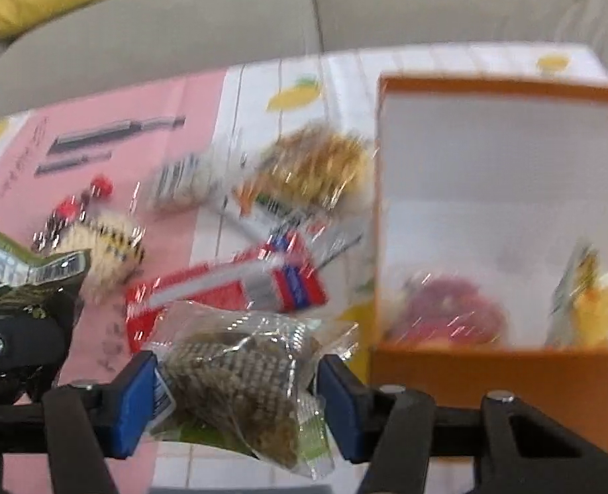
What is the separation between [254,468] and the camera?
0.267 metres

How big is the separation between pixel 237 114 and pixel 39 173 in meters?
0.239

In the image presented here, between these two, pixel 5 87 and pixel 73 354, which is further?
pixel 5 87

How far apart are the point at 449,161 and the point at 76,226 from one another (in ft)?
1.027

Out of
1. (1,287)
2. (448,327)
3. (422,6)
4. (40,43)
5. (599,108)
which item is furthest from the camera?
(40,43)

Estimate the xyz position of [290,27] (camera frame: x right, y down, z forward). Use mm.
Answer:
(-14, -336, 713)

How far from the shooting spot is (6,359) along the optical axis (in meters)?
0.132

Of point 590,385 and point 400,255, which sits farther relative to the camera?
point 400,255

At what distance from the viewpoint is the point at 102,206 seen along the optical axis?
0.445 metres

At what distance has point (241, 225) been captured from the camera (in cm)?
39.8

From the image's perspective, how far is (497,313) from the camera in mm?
256

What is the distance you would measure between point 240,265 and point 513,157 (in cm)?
22.1

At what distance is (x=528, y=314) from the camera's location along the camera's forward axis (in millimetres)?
314

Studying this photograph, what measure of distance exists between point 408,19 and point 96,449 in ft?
2.386

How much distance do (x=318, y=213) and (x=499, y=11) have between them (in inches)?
20.33

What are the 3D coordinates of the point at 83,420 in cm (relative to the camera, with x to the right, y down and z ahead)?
(-3.7, 3.0, 7.6)

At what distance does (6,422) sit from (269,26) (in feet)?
2.416

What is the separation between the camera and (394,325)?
26.7 cm

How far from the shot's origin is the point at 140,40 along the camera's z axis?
0.734m

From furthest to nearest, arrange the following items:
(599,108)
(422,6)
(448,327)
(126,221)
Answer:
(422,6) > (126,221) > (599,108) > (448,327)

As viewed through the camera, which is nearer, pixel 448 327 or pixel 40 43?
pixel 448 327

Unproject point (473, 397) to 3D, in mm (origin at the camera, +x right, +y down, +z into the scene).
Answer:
(73, 63, 195)

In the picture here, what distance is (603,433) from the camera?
0.214m
